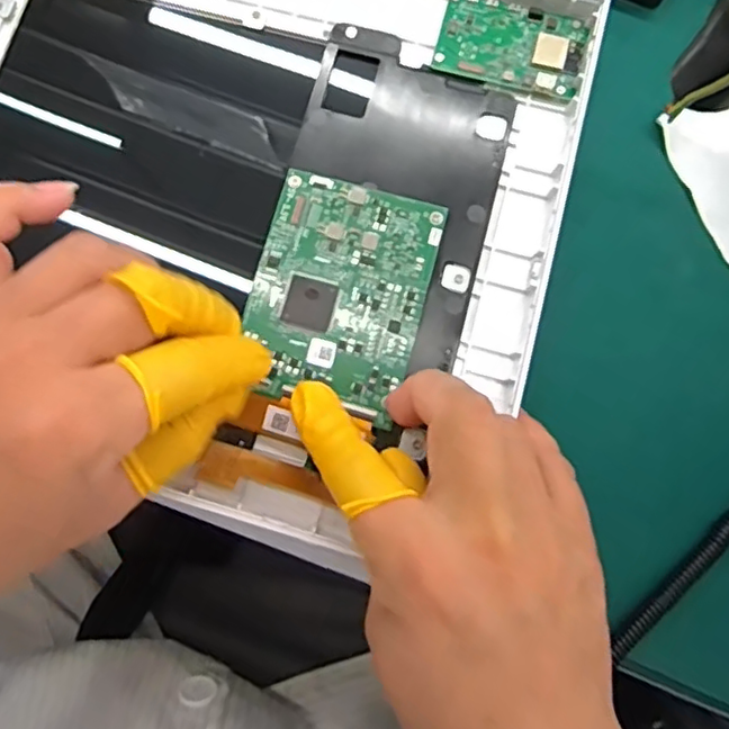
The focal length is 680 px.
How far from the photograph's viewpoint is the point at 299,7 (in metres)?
0.294

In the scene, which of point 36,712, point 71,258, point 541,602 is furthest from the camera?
point 36,712

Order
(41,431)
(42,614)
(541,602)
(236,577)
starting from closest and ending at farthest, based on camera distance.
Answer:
(41,431)
(541,602)
(42,614)
(236,577)

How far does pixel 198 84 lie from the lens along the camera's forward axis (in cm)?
111.8

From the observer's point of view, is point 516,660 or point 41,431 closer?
point 41,431

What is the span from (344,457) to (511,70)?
184 millimetres

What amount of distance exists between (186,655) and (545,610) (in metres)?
0.240

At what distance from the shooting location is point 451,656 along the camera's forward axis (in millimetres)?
208

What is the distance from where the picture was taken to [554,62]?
29.0cm

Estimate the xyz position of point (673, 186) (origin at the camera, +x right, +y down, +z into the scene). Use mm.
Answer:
(138, -81, 304)

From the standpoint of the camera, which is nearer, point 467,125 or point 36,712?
point 467,125

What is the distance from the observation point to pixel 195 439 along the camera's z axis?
0.229 metres

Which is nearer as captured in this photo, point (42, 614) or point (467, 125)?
point (467, 125)

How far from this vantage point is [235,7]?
0.291m

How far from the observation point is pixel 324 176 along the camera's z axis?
11.01 inches

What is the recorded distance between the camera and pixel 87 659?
0.369m

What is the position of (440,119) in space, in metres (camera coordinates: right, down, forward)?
(0.033, -0.108, 0.288)

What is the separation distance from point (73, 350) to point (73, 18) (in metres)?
1.024

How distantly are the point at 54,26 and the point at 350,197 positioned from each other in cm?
95.9

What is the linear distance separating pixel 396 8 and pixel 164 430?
0.214 metres

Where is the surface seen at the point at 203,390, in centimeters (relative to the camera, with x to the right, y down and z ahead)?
(-4.9, 0.7, 20.3)

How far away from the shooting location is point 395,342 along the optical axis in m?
0.274

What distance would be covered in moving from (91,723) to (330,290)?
245 millimetres
